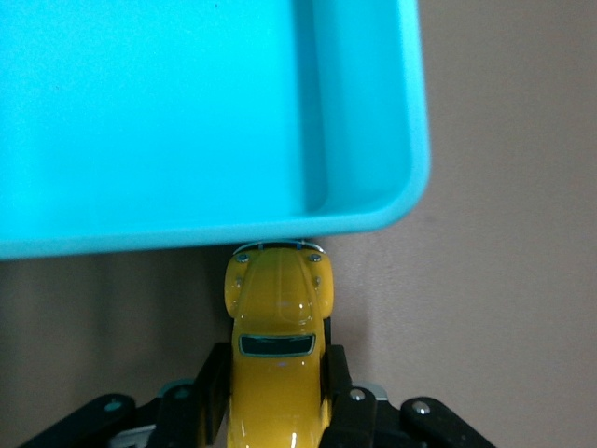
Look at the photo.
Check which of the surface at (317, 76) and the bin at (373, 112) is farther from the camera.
The surface at (317, 76)
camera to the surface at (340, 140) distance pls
15.4 cm
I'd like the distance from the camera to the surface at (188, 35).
16.7 cm
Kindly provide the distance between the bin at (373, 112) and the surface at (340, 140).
3.2 cm
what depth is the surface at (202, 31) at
16.7 cm
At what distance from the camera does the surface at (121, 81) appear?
16.5 cm
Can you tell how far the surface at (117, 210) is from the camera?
16.5 cm
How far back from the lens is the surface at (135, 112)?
16.5 cm
